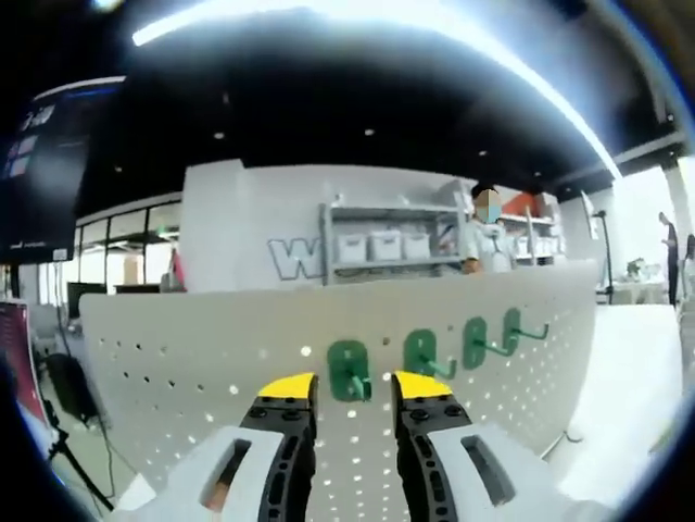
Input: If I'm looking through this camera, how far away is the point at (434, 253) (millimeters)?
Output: The point at (434, 253) is at a depth of 2946 mm.
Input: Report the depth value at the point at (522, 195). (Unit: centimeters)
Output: The estimated depth of the point at (522, 195) from the camera is 330.0 cm.
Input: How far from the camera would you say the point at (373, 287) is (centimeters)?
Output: The camera sees the point at (373, 287) at a depth of 14.3 cm.
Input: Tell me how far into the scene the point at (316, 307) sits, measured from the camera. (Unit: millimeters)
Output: The estimated depth of the point at (316, 307) from the camera is 135 mm.
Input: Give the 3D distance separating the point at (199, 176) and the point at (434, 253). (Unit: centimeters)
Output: The estimated distance from the point at (434, 253) to the point at (199, 176) is 318.7 cm.
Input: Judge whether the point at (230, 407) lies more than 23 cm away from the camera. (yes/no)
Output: no
